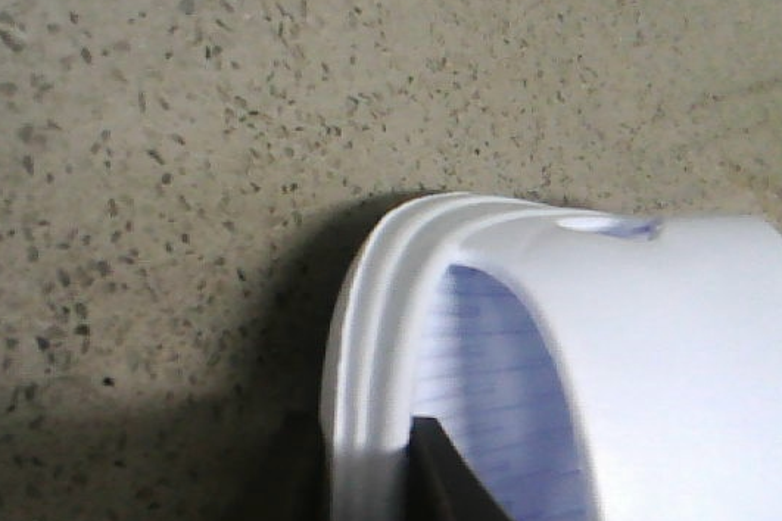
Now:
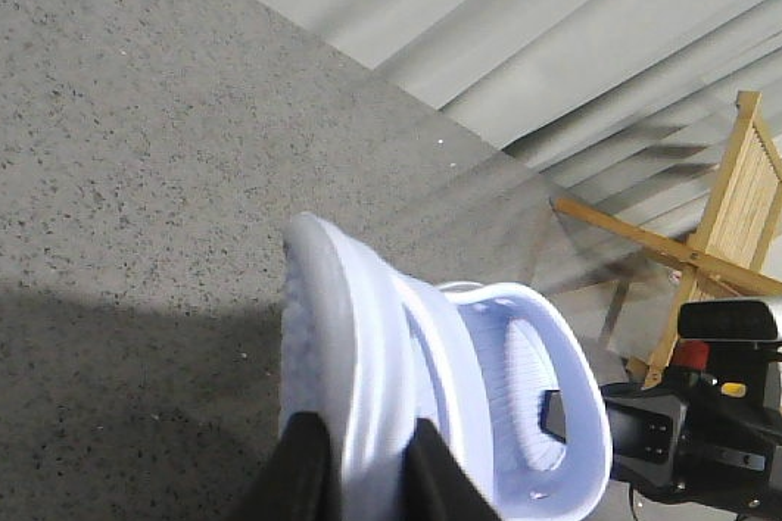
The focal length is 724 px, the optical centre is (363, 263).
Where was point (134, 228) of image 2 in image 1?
[647, 49]
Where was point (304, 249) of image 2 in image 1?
moved
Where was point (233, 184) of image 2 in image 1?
[725, 13]
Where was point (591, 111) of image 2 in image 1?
out of view
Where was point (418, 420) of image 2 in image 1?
moved
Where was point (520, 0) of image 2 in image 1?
out of view
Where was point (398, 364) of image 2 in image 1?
moved
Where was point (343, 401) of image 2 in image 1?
moved
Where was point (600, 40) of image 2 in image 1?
out of view
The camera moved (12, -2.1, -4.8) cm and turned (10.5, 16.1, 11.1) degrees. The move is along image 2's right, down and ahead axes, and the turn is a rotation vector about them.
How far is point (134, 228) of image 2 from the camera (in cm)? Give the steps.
Match in image 1: (647, 49)
Lens distortion: small
With the camera's turn undone = (647, 49) rotated by (-10.5, -16.1, -11.1) degrees = (396, 169)
Shift in x = 396 − 134 = 262 px
Pixels from centre = 396 − 363 = 33 px
Depth = (focal length × move right − pixels from centre × move ahead) ÷ shift = (724 × 12 − 33 × (-4.8)) ÷ 262 = (8688 − (-158.4)) ÷ 262 = 8846.4 ÷ 262 = 33.8 cm
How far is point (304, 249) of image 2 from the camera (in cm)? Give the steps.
Match in image 1: it moved, so can't triangulate
Estimated depth ≈ 14.0 cm
